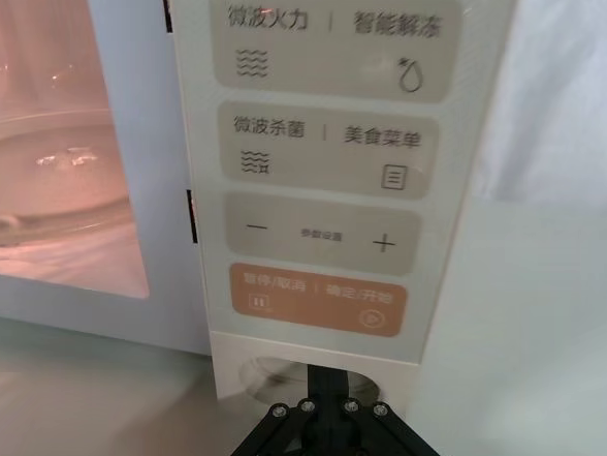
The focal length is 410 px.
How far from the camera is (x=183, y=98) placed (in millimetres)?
108

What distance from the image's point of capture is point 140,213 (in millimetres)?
136

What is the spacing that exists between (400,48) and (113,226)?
205 millimetres

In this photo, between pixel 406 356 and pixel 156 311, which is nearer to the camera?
pixel 406 356

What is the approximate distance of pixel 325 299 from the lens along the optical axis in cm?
13.5

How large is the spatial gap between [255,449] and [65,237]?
17.4 centimetres

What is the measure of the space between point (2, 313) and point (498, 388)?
0.268 meters

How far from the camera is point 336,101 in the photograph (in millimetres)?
101

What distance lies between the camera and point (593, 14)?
1.232 feet

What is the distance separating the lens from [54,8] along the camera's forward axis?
39.8cm

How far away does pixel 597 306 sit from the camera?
27.1cm

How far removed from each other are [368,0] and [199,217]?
3.01 inches

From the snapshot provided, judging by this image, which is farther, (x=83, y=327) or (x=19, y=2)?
(x=19, y=2)

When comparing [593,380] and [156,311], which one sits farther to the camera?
[593,380]

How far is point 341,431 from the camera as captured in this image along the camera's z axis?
0.137 meters

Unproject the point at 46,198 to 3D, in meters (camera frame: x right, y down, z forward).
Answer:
(-0.167, -0.019, 0.263)

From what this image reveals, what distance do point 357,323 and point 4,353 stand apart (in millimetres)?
200

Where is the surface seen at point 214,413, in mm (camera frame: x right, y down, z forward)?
(-43, 89, 195)

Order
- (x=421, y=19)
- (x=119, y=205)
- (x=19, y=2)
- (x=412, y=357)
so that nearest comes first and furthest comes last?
(x=421, y=19)
(x=412, y=357)
(x=119, y=205)
(x=19, y=2)

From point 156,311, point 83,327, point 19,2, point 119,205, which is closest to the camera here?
point 156,311

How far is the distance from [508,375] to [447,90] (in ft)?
0.612

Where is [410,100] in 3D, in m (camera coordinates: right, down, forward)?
(0.026, -0.031, 0.098)

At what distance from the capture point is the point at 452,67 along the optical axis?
0.303ft
